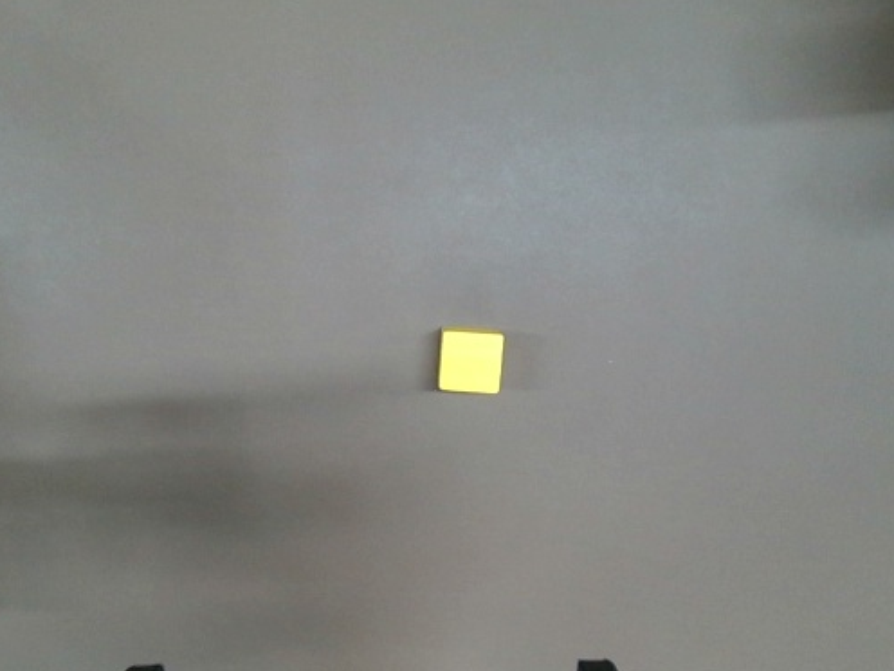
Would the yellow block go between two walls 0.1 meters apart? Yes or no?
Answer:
yes
